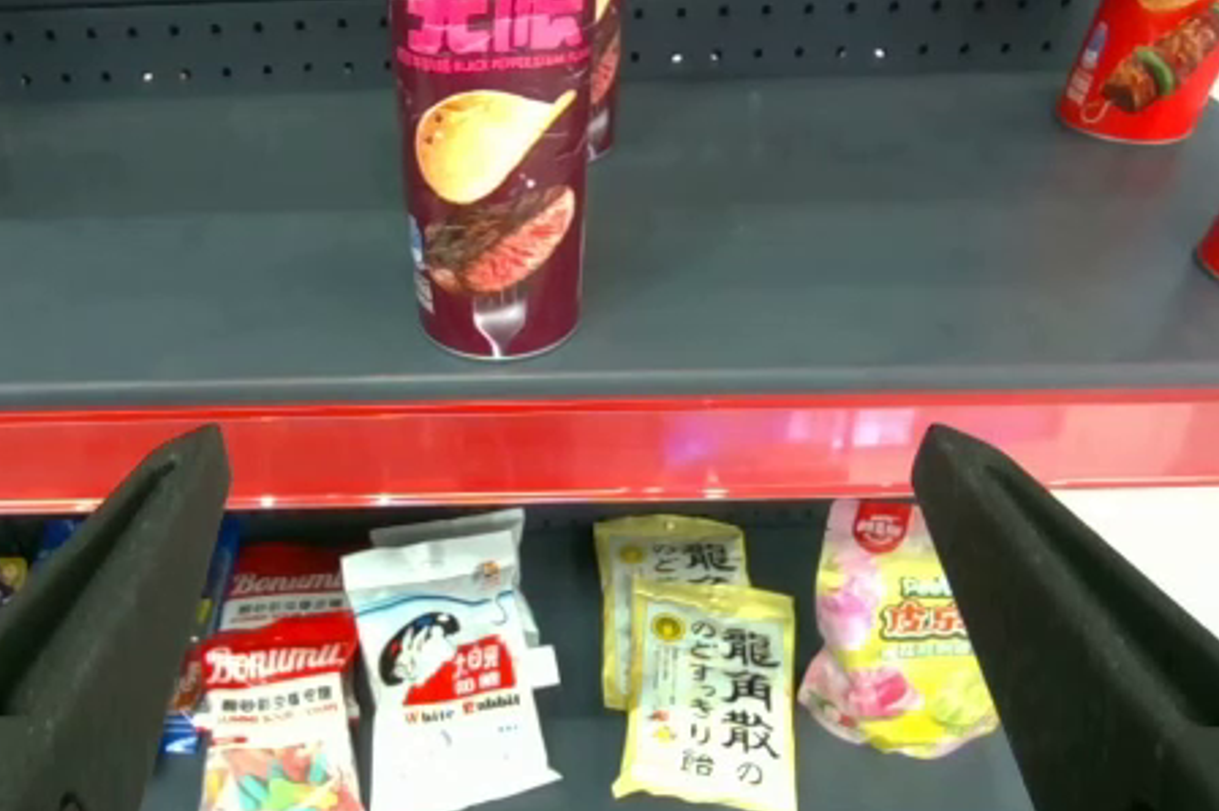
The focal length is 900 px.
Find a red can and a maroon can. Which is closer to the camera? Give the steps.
Red can: pixel (1163, 39), depth ≈ 43.8 cm
Maroon can: pixel (491, 53), depth ≈ 26.2 cm
Compare the depths: 26.2 < 43.8
Closer to the camera: maroon can
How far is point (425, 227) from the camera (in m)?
0.311
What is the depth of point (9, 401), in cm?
33.4
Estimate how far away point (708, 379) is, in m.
0.332
